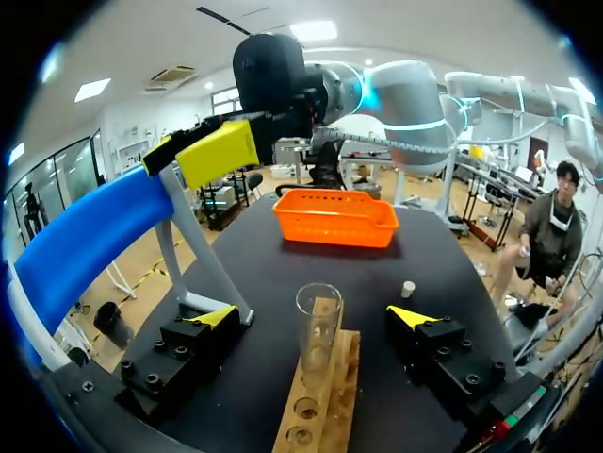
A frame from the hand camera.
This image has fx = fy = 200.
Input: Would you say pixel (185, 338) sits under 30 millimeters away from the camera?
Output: no
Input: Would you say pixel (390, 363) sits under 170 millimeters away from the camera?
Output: no
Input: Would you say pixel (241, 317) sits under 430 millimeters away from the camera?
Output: yes
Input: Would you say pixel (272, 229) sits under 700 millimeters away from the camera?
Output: yes
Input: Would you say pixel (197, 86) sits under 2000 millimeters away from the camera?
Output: no
